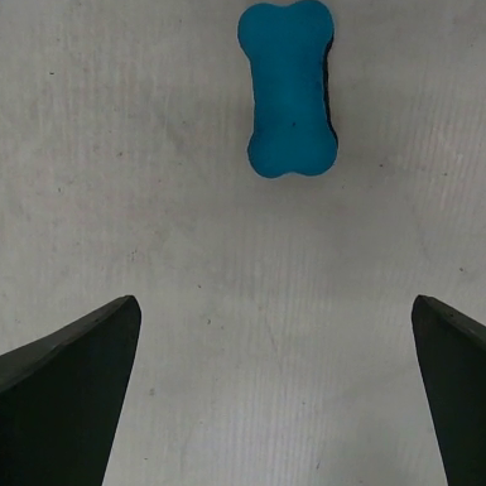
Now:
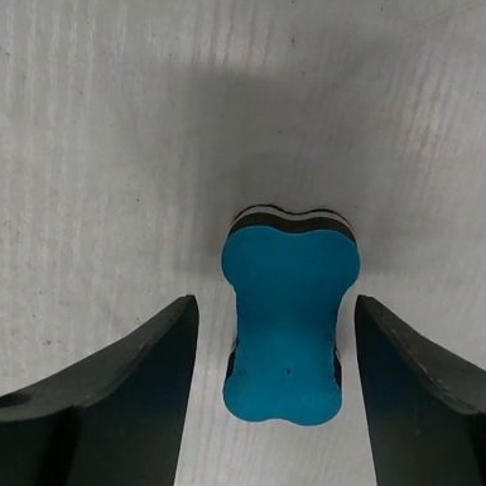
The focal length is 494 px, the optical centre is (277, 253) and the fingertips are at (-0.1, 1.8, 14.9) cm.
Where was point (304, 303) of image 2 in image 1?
[299, 60]
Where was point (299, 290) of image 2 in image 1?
[293, 49]
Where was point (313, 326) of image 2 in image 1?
[307, 79]
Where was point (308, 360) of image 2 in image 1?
[307, 111]
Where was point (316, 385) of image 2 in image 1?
[315, 134]
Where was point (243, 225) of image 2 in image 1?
[250, 7]
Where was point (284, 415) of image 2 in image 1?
[295, 168]
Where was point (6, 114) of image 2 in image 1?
out of view
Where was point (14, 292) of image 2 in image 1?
[96, 112]
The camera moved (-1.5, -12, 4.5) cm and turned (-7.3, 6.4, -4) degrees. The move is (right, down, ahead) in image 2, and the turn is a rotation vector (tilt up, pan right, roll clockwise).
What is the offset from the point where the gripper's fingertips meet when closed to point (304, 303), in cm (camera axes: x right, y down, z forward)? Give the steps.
Same point in image 1: (299, 60)
Lens distortion: small
With the camera's turn undone = (299, 60) rotated by (7.3, -6.4, 4) degrees = (260, -17)
Disparity in y = -17 - 303 = -320 px
Pixels from centre = -17 - 253 = -270 px
Depth = (focal length * move down - pixels from centre * move ahead) / disparity = (494 * (-12) - (-270) * 4.5) / (-320) = (-5928 - (-1215)) / (-320) = -4713 / (-320) = 14.7 cm
Right of the camera = (x - centre x) * depth / focal length = (304 - 277) * 14.7 / 494 = 0.8 cm
Down from the camera = (y - centre y) * depth / focal length = (303 - 253) * 14.7 / 494 = 1.5 cm
From the fingertips = (right, down, depth) - fingertips = (0.8, 1.5, 14.7) - (-0.1, 1.8, 14.9) = (0.9, -0.3, -0.2) cm
Between the fingers? yes
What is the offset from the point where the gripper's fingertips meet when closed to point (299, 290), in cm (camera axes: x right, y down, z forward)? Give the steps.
Same point in image 1: (293, 49)
Lens distortion: small
With the camera's turn undone = (293, 49) rotated by (7.3, -6.4, 4) degrees = (254, -30)
Disparity in y = -30 - 290 = -320 px
Pixels from centre = -30 - 253 = -283 px
Depth = (focal length * move down - pixels from centre * move ahead) / disparity = (494 * (-12) - (-283) * 4.5) / (-320) = (-5928 - (-1273.5)) / (-320) = -4654.5 / (-320) = 14.5 cm
Right of the camera = (x - centre x) * depth / focal length = (299 - 277) * 14.5 / 494 = 0.6 cm
Down from the camera = (y - centre y) * depth / focal length = (290 - 253) * 14.5 / 494 = 1.1 cm
From the fingertips = (right, down, depth) - fingertips = (0.6, 1.1, 14.5) - (-0.1, 1.8, 14.9) = (0.7, -0.7, -0.4) cm
Between the fingers? yes
